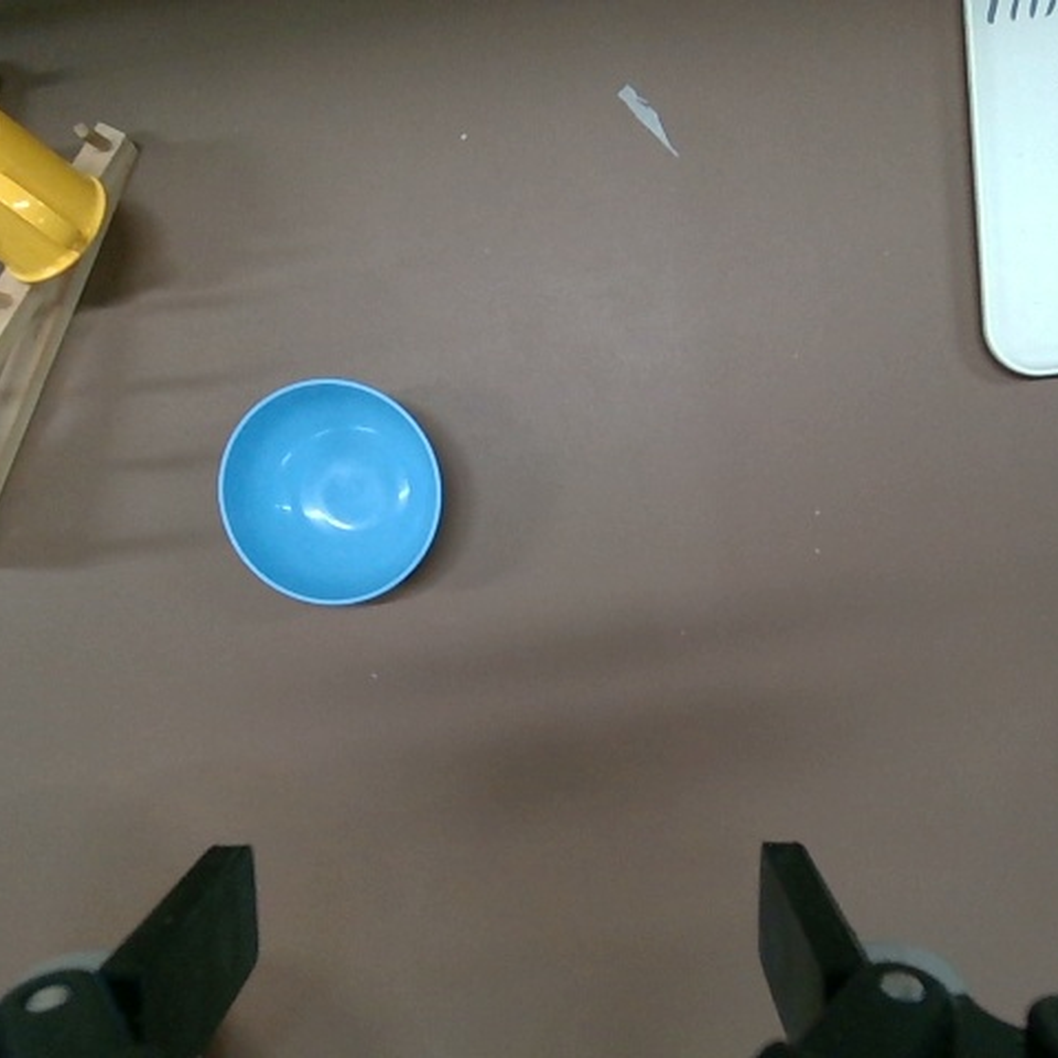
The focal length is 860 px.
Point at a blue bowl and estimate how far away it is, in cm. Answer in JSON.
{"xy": [329, 474], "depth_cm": 55.0}
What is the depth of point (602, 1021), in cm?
58.7
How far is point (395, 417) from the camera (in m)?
0.516
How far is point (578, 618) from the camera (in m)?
0.564
